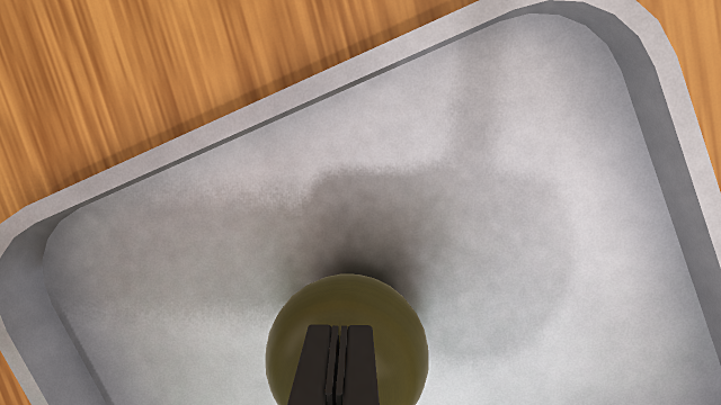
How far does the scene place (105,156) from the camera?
209mm

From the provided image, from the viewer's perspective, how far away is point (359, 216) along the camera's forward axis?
7.89 inches

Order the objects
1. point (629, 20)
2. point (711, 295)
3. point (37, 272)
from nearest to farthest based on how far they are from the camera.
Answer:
1. point (629, 20)
2. point (711, 295)
3. point (37, 272)

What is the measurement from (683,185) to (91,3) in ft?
0.72

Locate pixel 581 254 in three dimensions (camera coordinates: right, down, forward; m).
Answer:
(0.084, 0.020, 0.196)

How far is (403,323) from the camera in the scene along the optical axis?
0.17m

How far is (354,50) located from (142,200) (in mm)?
103

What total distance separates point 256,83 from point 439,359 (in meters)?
0.13

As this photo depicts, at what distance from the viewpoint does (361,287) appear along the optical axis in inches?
6.73

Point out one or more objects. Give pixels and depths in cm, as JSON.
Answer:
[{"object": "tray", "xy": [419, 189], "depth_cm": 19.6}, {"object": "ball", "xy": [353, 308], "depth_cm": 16.2}]

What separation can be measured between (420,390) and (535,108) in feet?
0.35

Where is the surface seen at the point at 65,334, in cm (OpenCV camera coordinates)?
(-12.6, 5.7, 22.2)

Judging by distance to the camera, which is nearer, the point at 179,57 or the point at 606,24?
the point at 606,24

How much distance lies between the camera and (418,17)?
187 millimetres

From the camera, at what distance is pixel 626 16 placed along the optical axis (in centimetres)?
15.4

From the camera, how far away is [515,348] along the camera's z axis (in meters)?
0.20

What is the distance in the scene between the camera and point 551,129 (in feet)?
0.61

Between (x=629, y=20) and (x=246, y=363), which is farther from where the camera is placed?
(x=246, y=363)
